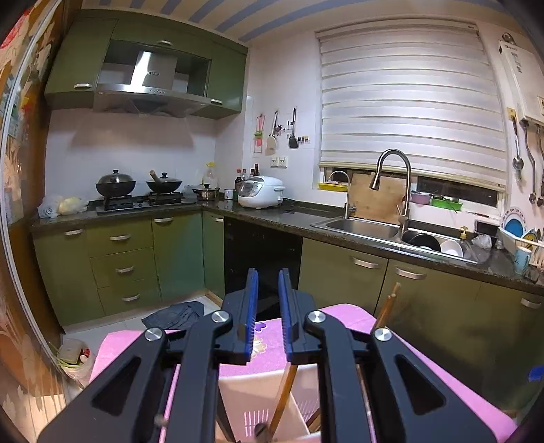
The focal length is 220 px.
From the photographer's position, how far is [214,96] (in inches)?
61.75

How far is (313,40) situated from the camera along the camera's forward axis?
1.32 m

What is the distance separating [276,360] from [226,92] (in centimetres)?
196.7

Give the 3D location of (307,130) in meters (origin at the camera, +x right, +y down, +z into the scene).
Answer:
(0.274, -0.690, 1.515)

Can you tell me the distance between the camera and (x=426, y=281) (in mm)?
607

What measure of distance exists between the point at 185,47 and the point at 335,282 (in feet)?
6.54

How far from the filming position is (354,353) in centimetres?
6.7

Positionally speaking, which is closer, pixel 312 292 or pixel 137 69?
pixel 312 292

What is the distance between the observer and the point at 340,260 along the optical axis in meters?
0.85

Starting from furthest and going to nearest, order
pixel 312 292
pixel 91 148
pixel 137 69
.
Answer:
pixel 91 148, pixel 137 69, pixel 312 292

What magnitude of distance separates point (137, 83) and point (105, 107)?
326 mm

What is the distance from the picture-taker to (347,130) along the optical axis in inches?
53.74

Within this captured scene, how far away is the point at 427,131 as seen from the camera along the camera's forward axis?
99.6 cm

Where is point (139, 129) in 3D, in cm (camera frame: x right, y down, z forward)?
(-115.2, -80.8, 149.2)

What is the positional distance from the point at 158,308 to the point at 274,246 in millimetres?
1066

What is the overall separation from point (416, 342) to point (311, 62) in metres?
1.97

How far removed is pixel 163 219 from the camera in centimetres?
131.3

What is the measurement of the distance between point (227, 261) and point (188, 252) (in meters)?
0.35

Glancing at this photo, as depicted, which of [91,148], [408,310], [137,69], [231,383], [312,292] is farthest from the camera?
[91,148]

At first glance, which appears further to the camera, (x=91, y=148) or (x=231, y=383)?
(x=91, y=148)

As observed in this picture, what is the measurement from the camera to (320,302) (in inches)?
36.92

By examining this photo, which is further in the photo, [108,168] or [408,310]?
[108,168]

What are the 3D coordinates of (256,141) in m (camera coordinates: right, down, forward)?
(-0.142, -0.728, 1.858)
